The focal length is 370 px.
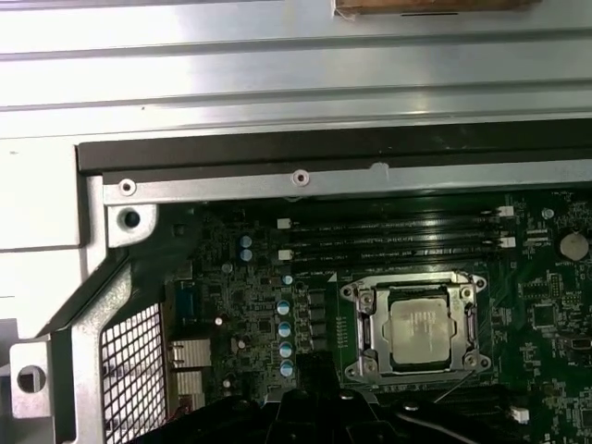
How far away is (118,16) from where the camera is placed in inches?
10.87

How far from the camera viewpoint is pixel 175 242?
0.550 feet

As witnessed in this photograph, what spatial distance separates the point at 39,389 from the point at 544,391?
0.987 ft

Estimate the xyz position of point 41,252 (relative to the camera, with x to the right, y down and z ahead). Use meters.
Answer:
(-0.074, 0.008, 0.106)

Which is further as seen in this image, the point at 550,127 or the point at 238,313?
the point at 238,313

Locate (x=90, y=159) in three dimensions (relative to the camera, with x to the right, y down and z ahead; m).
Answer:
(-0.058, -0.019, 0.103)

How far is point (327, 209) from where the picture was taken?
0.253m

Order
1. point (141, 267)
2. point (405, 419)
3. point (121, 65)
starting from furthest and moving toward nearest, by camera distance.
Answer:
point (121, 65), point (141, 267), point (405, 419)

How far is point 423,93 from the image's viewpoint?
282 mm

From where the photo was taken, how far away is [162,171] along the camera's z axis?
4.11 inches

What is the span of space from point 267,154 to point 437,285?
19.2cm

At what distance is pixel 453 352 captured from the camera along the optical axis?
24.8cm

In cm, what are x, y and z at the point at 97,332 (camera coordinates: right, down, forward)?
(-6.4, 3.5, 11.9)

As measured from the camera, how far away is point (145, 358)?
0.626 ft

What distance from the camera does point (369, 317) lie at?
0.815 ft

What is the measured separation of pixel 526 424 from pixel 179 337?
241 mm

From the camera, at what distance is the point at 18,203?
10.2cm

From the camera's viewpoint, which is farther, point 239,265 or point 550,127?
point 239,265

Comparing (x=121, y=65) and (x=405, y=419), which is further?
(x=121, y=65)

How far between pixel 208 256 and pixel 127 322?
0.086 meters

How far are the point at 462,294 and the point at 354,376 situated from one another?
9.2 centimetres

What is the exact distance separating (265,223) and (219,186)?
0.491ft

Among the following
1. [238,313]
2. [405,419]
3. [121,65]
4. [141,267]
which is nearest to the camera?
[405,419]
